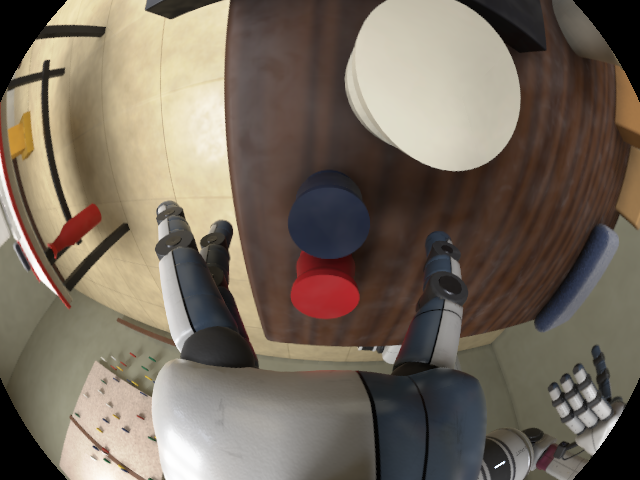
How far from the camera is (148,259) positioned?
4.278ft

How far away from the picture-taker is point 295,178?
0.176 m

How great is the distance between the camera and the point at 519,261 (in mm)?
218

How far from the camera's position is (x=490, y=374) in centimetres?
161.3

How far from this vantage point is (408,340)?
0.068 metres

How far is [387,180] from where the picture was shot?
0.566 feet

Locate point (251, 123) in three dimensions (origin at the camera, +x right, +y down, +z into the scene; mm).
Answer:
(-57, -96, 149)

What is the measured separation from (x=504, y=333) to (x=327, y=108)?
317.2cm

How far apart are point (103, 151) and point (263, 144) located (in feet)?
5.453

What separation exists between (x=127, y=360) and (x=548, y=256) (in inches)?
135.21

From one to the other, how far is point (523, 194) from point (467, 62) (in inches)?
7.97

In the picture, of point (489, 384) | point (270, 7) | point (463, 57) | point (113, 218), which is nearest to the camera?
point (463, 57)

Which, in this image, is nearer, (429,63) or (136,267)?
(429,63)

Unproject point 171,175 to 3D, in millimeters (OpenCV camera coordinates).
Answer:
(-826, -359, 927)

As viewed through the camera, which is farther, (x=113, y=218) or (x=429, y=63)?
(x=113, y=218)

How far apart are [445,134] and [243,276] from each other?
1391 mm

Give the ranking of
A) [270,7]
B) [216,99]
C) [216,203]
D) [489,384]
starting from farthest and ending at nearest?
[489,384] → [216,203] → [216,99] → [270,7]

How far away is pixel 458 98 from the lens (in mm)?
70

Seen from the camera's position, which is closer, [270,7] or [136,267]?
[270,7]

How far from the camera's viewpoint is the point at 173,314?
0.043 meters

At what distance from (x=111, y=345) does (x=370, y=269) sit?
350.0cm

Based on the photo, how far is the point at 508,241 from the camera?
200mm

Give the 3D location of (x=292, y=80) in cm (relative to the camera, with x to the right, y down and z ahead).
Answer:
(-2.1, -12.3, 12.9)
